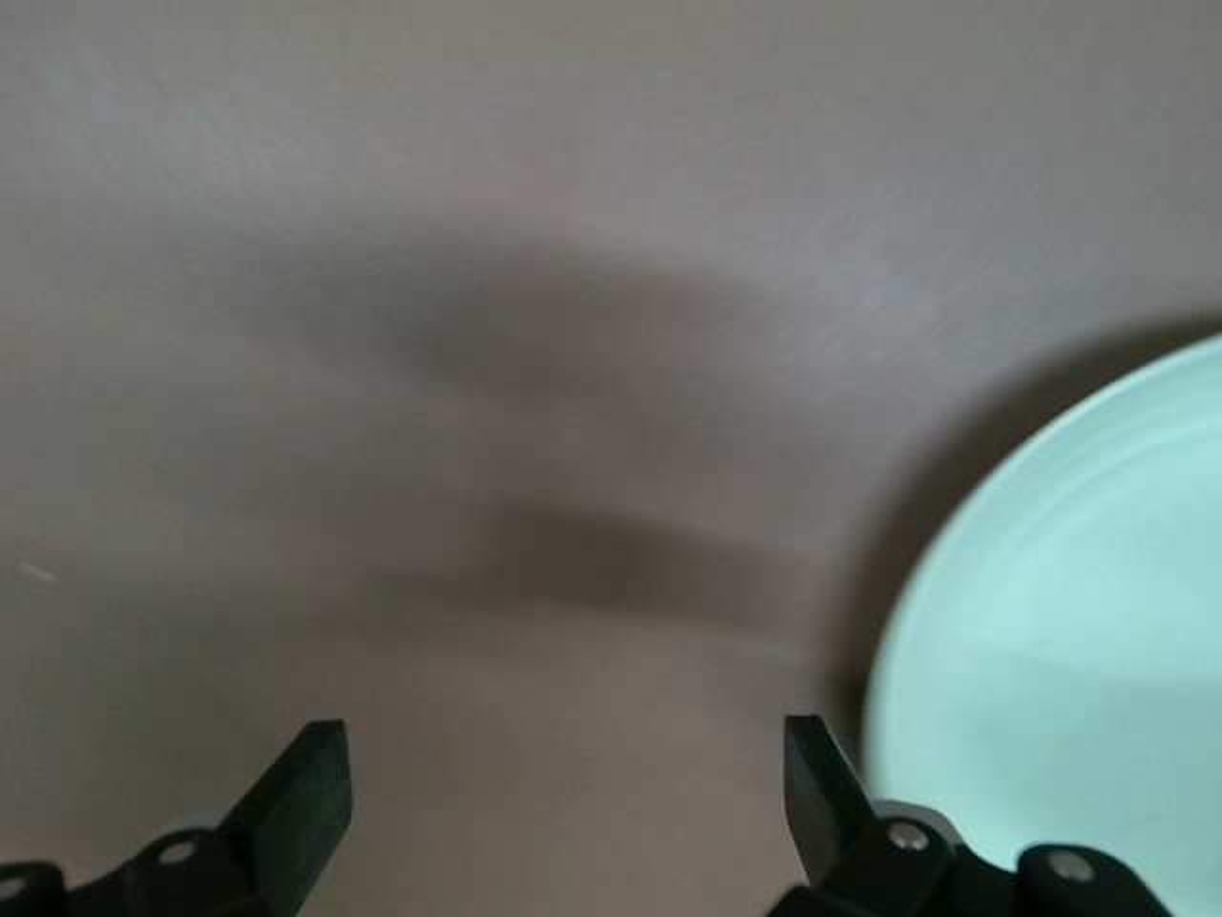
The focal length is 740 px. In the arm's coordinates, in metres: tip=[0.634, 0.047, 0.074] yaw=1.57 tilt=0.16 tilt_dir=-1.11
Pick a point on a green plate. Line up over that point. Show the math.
Green plate: pixel (1045, 705)
Where the gripper would land: (612, 605)
Gap right in the image ≈ 0.130 m
Gap up in the image ≈ -0.025 m
Image right, in the arm's axes = (cos(yaw), sin(yaw)) = (cos(1.57), sin(1.57)) = (0.001, 1.000)
Image up, in the arm's axes = (-sin(yaw), cos(yaw)) = (-1.000, 0.001)
Move = gap right × image right + gap up × image up = 0.130 × (0.001, 1.000) + (-0.025) × (-1.000, 0.001) = (0.025, 0.130) m
Goal = tip + move = (0.634, 0.047) + (0.025, 0.130) = (0.659, 0.177) m
Distance to move = √(0.025² + 0.130²) = 0.132 m
Lined up already (within 0.02 m)? 0.132 ≥ 0.02, so no
